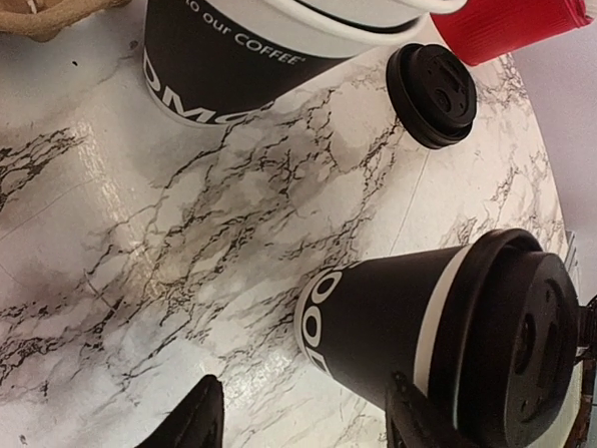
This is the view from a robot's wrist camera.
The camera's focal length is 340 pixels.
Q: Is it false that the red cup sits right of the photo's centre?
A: no
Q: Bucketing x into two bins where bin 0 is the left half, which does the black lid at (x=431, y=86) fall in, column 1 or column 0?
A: column 1
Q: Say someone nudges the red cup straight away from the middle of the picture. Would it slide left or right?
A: right
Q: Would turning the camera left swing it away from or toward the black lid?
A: away from
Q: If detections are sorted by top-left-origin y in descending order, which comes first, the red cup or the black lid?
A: the black lid
